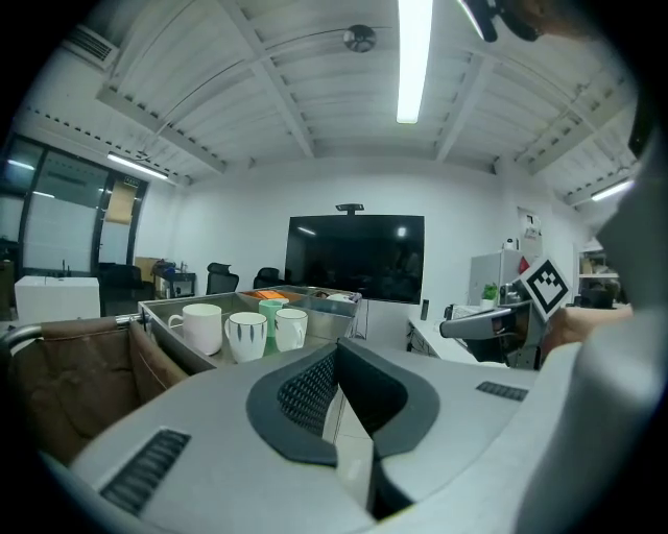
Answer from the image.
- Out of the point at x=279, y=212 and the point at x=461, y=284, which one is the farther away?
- the point at x=279, y=212
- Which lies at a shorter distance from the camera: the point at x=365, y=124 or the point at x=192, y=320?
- the point at x=192, y=320
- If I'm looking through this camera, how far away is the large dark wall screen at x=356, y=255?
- 129 centimetres
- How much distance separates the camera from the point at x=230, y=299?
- 51 centimetres
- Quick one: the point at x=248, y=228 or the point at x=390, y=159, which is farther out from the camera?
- the point at x=248, y=228
